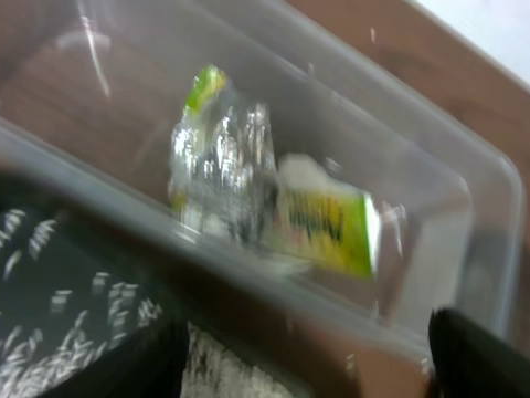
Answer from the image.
Left or right of the claw is the silver foil at (223, 166)?
A) left
B) right
Answer: A
how far is the silver foil at (223, 166) in front of gripper along the direction its pointing
A) 0.060 m
B) 0.031 m
C) 0.016 m
D) 0.115 m
Answer: D
